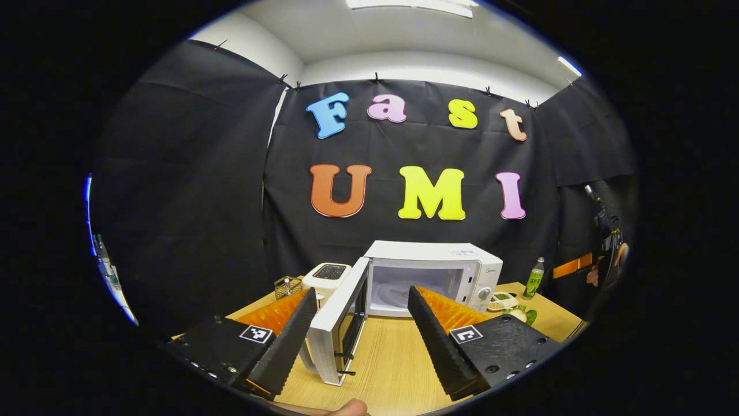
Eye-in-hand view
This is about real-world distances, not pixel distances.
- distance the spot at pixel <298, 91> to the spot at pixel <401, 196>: 105 cm.
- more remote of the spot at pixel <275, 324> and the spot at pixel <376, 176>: The spot at pixel <376, 176>.
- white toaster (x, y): <327, 277>
